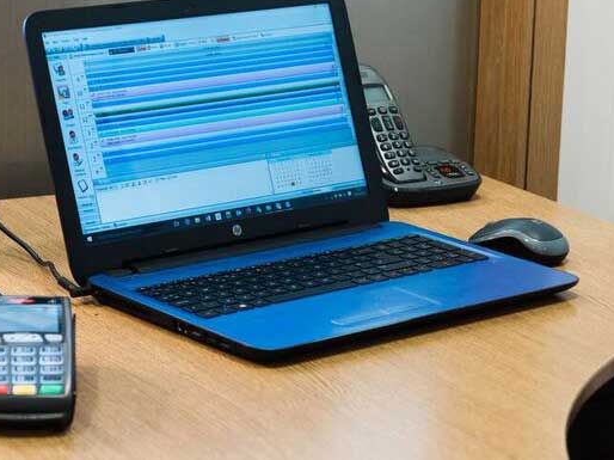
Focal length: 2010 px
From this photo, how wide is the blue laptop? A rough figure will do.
1 ft.
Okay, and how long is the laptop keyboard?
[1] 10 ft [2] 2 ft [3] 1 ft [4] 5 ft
[3] 1 ft
